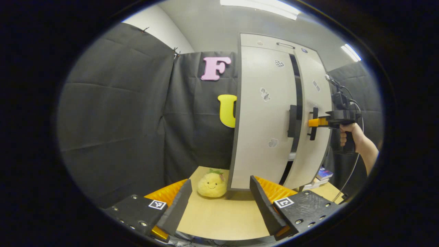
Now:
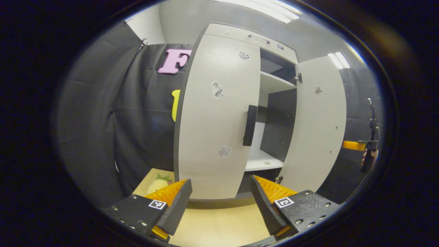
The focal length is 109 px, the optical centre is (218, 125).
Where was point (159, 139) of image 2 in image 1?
[209, 139]
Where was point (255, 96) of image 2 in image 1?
[294, 97]
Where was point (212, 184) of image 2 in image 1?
[261, 173]
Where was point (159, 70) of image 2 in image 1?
[201, 78]
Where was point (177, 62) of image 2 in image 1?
[217, 69]
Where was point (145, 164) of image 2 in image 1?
[192, 162]
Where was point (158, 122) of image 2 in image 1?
[207, 124]
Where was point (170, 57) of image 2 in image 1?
[209, 65]
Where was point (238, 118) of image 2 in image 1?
[283, 115]
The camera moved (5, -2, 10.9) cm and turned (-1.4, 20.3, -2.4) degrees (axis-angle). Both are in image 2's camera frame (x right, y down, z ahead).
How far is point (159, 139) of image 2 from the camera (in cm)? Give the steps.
In image 1: (209, 139)
Lens distortion: too large to triangulate
Depth by eye: about 81.5 cm
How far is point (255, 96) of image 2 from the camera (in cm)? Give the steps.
In image 1: (294, 97)
Lens distortion: too large to triangulate
Depth by eye: about 37.8 cm
